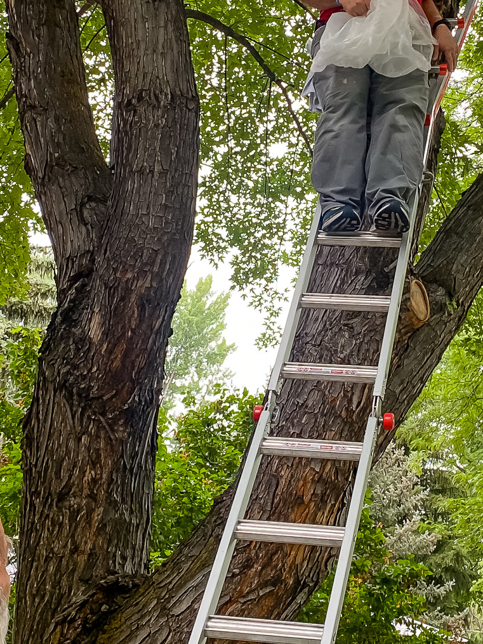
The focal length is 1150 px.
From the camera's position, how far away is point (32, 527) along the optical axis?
455 centimetres

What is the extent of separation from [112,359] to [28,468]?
0.56m

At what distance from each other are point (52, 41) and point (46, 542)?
233 cm

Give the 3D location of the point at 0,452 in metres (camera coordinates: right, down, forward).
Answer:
(-2.37, 1.28, 11.36)

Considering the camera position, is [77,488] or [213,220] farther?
[213,220]

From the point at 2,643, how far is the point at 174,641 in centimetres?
210

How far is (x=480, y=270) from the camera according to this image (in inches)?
192

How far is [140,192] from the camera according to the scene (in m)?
4.93

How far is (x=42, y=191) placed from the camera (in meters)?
5.17

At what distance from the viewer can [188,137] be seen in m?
5.10

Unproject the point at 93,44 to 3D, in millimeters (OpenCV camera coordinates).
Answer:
(-1115, -2093, 8612)

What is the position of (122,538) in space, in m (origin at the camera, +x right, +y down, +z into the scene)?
(-0.46, 0.84, 4.46)

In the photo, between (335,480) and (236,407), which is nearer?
(335,480)

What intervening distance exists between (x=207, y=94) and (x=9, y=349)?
9.47 feet

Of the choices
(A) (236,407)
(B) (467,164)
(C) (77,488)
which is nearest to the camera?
(C) (77,488)

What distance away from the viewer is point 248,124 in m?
9.38

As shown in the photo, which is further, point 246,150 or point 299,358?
point 246,150

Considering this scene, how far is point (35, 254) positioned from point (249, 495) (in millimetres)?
21412

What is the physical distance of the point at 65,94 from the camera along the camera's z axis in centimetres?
528

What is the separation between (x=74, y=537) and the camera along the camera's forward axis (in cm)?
442

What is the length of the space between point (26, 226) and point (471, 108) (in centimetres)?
461

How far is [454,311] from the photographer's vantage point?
185 inches

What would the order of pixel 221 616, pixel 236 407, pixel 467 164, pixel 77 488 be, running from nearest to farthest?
pixel 221 616, pixel 77 488, pixel 467 164, pixel 236 407
